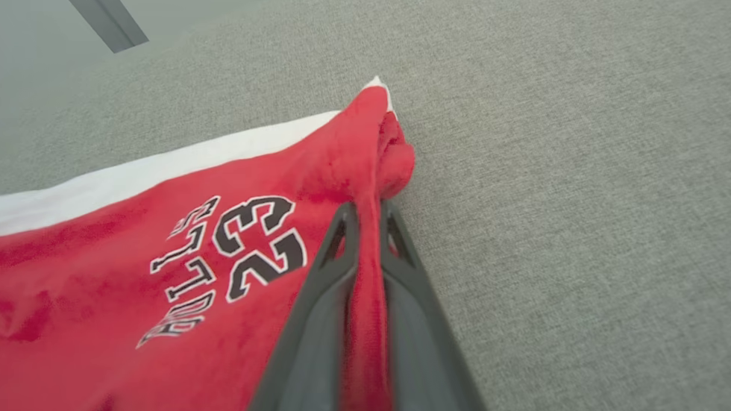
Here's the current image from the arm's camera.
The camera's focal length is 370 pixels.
Depth reading at pixel (5, 318)?
a. 39.0 centimeters b. 62.2 centimeters c. 24.4 centimeters d. 15.3 centimeters
d. 15.3 centimeters
What's the distance from my viewpoint to pixel (657, 270)?
a. 21.9 centimeters b. 14.1 centimeters
b. 14.1 centimeters
closer one? pixel (415, 339) / pixel (606, 276)
a. pixel (415, 339) b. pixel (606, 276)
a. pixel (415, 339)
Order pixel (158, 85) and pixel (207, 219) by distance to the camera: which is closest?
a. pixel (158, 85) b. pixel (207, 219)
b. pixel (207, 219)
